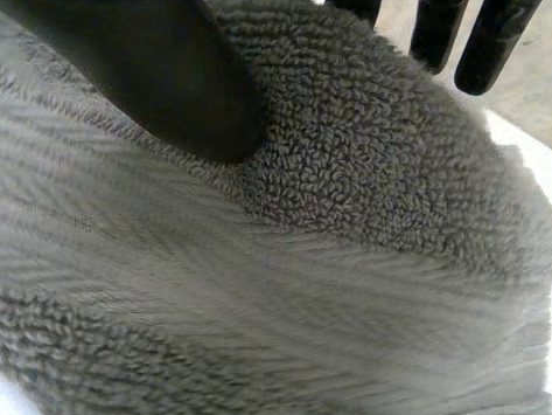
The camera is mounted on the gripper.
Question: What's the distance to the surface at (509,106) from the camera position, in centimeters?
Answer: 63.0cm from the camera.

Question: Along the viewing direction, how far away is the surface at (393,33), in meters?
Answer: Depth: 0.782m.

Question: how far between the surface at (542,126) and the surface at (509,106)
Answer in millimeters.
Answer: Looks like 54mm.

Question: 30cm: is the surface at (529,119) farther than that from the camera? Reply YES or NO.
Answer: YES

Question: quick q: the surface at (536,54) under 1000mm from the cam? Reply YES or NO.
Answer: YES

